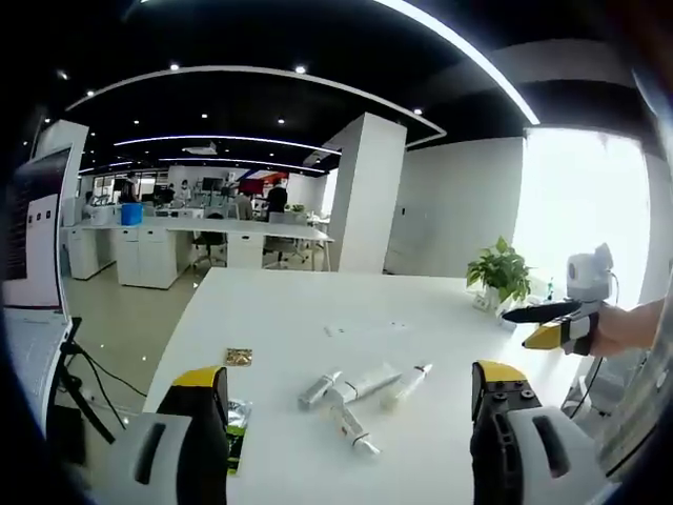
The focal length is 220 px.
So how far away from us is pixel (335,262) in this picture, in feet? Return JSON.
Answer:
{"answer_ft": 9.9}
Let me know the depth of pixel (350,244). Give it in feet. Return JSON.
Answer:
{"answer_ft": 9.6}
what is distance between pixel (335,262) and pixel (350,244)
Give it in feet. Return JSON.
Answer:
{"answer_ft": 1.1}
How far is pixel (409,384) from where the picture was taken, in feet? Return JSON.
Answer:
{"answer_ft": 1.3}
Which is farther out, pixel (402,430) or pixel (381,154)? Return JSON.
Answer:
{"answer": "pixel (381,154)"}
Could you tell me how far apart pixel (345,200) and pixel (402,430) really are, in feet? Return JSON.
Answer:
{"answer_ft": 9.2}
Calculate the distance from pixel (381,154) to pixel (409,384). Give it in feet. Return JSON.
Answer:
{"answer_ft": 9.5}
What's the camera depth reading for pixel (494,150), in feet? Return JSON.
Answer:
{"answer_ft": 6.7}
